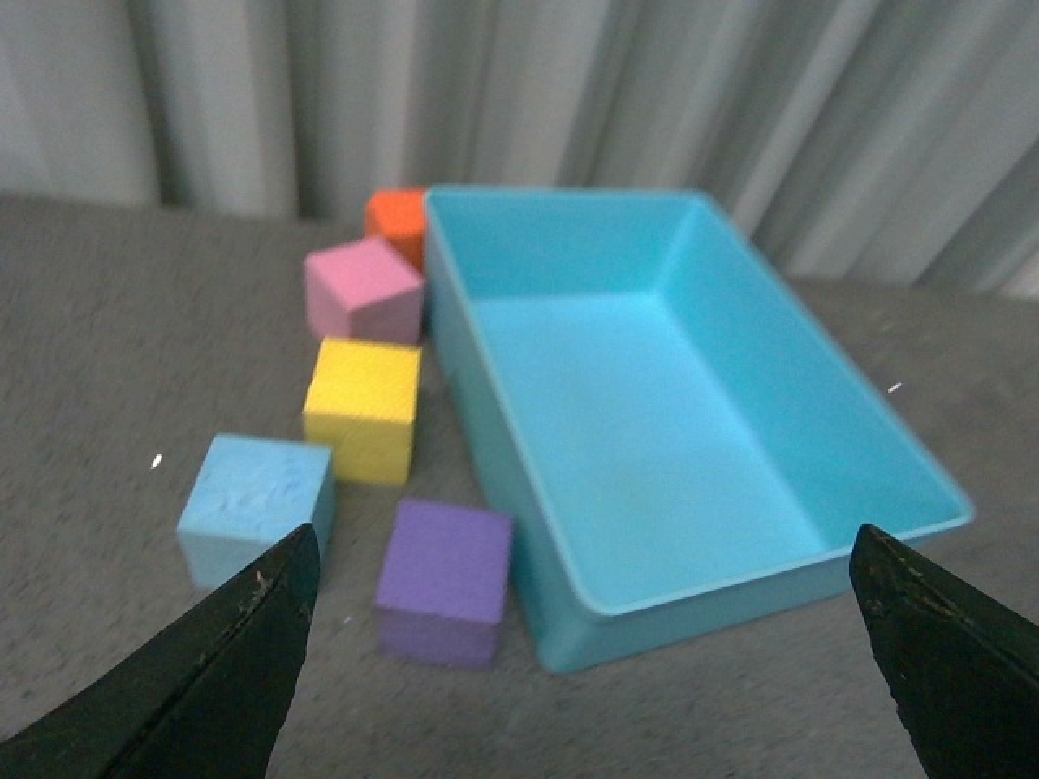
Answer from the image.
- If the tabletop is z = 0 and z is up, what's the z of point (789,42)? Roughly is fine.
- 20 cm
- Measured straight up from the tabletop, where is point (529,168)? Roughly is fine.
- 6 cm
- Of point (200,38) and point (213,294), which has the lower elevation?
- Point (213,294)
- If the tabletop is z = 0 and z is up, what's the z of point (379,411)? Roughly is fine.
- 7 cm
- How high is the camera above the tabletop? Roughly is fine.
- 33 cm
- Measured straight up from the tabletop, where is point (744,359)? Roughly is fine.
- 4 cm
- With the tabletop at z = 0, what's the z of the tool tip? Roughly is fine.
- 25 cm
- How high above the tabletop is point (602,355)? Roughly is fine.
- 0 cm
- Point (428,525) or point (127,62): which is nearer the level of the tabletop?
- Point (428,525)
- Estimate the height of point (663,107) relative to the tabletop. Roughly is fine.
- 13 cm
